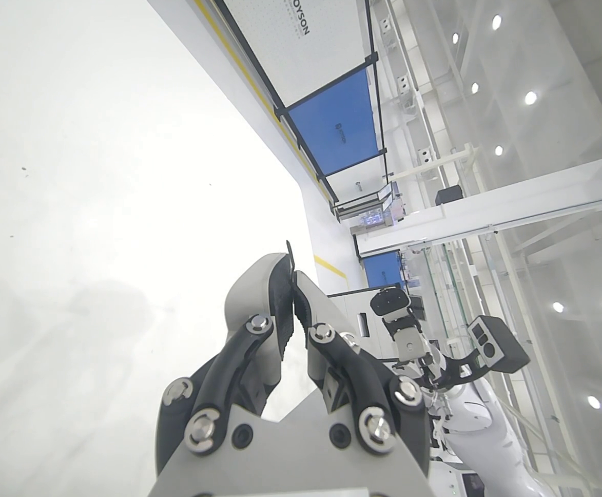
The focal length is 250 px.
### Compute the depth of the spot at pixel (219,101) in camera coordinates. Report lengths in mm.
Somewhere near 439 mm.

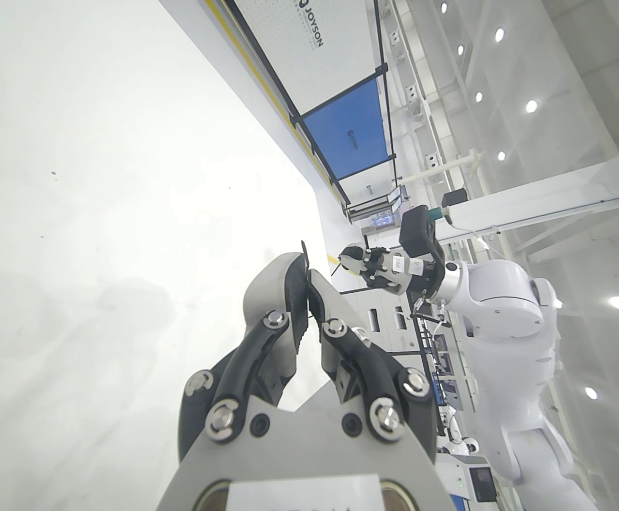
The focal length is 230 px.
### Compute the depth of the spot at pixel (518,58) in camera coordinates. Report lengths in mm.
Somewhere near 3345 mm.

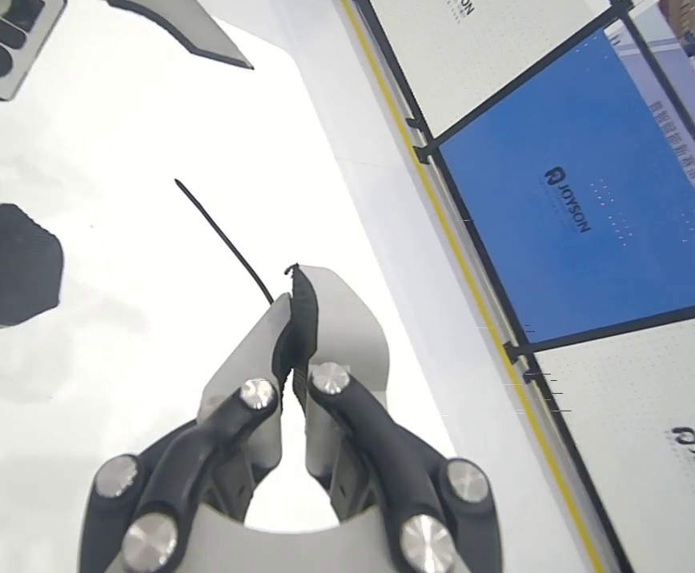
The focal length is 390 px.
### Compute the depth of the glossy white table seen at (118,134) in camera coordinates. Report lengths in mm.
Somewhere near 335 mm.

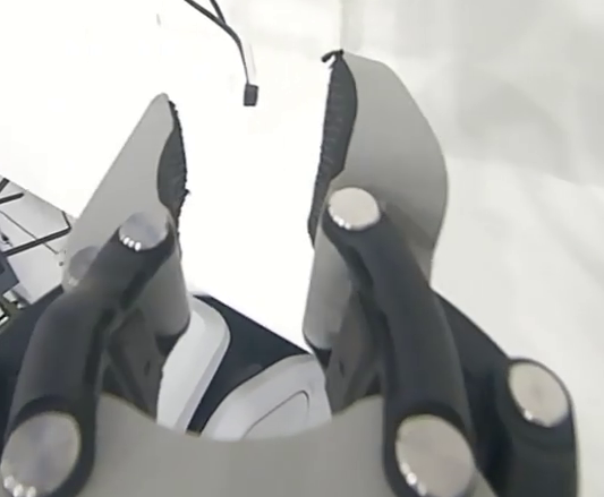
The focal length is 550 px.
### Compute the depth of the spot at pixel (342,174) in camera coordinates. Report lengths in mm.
Somewhere near 87 mm.

